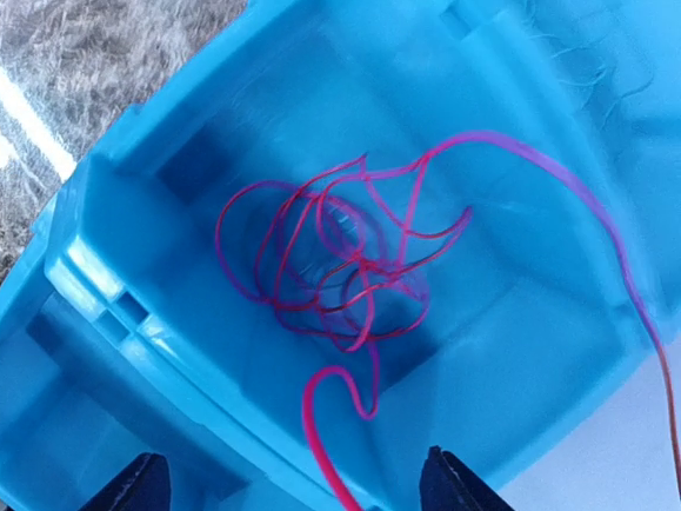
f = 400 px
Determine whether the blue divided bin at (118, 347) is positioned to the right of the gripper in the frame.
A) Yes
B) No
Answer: B) No
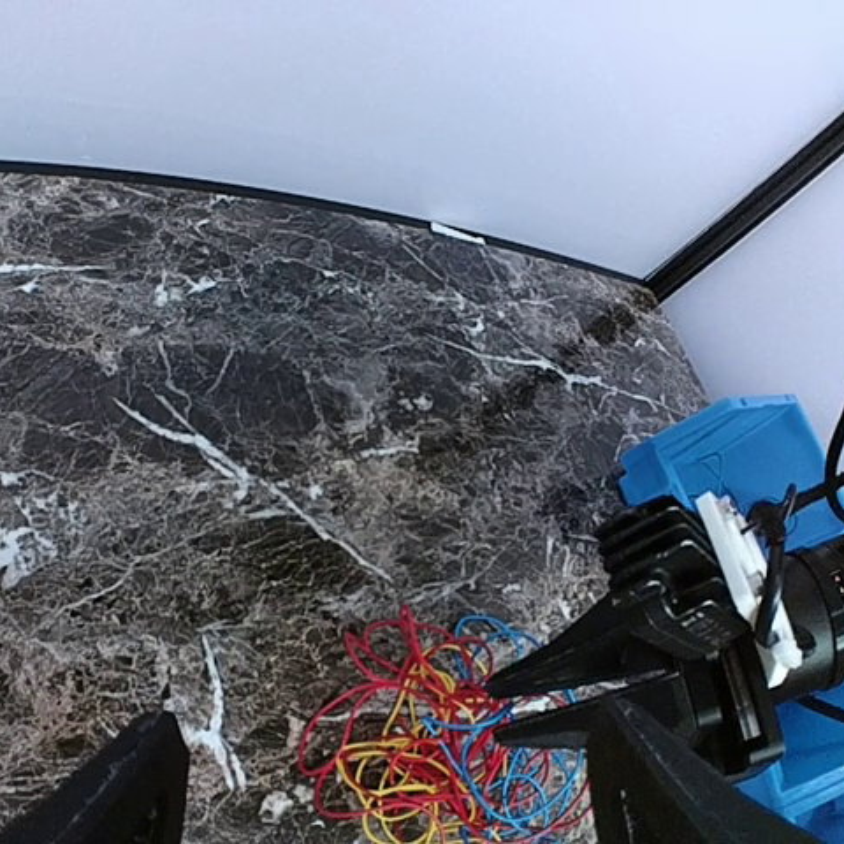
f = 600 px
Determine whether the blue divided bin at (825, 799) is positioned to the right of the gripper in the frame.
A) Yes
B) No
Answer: A) Yes
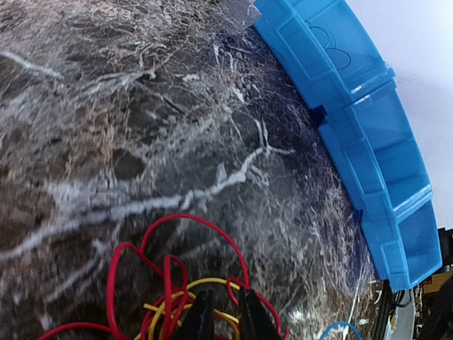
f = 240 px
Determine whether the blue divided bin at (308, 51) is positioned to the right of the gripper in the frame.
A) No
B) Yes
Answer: B) Yes
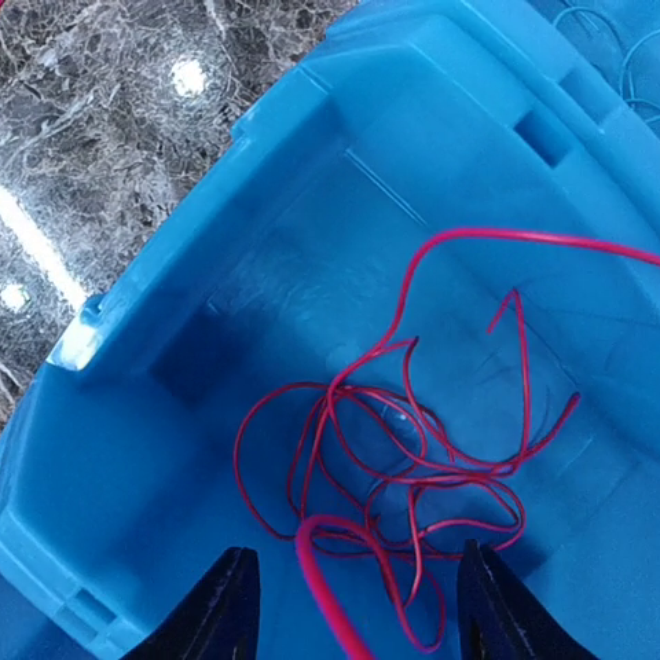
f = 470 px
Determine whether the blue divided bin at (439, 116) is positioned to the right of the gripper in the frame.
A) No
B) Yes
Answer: B) Yes
